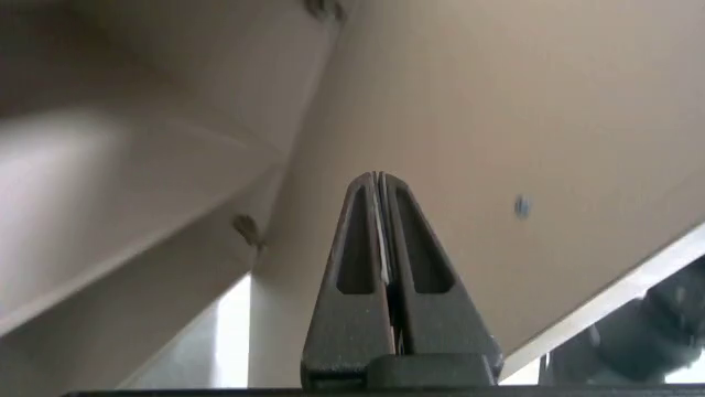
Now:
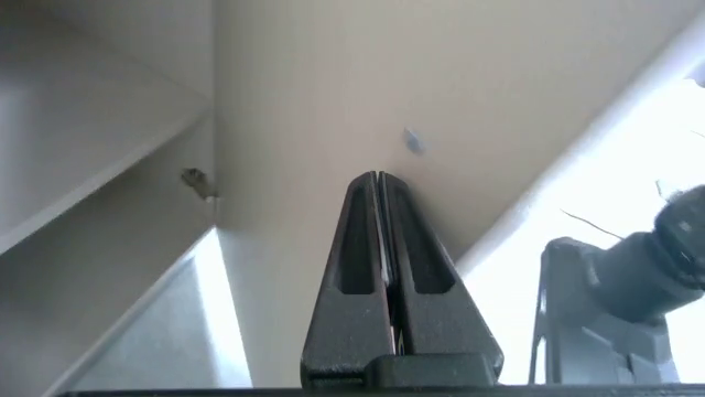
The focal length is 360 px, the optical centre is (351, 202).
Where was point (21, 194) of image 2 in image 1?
[126, 217]
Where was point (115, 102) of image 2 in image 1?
[204, 146]
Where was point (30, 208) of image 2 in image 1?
[133, 231]
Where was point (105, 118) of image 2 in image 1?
[195, 159]
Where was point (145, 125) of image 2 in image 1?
[229, 169]
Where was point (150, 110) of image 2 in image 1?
[233, 157]
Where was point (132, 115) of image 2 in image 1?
[218, 159]
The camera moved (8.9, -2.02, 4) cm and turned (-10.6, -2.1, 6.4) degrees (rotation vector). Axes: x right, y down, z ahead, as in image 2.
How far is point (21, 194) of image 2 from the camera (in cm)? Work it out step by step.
In image 1: (126, 217)
Lens distortion: small
Without the rotation = (126, 217) rotated by (10.6, 2.1, -6.4) degrees = (143, 175)
Shift in x = 143 - 21 = 122 px
Pixels from centre = 143 - 351 = -208 px
Depth = (focal length * move right - pixels from centre * move ahead) / shift = (360 * 8.9 - (-208) * 4) / 122 = (3204 - (-832)) / 122 = 4036 / 122 = 33.1 cm
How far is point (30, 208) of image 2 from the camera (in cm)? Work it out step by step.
In image 1: (133, 231)
Lens distortion: small
Without the rotation = (133, 231) rotated by (10.6, 2.1, -6.4) degrees = (152, 187)
Shift in x = 152 - 30 = 122 px
Pixels from centre = 152 - 351 = -199 px
Depth = (focal length * move right - pixels from centre * move ahead) / shift = (360 * 8.9 - (-199) * 4) / 122 = (3204 - (-796)) / 122 = 4000 / 122 = 32.8 cm
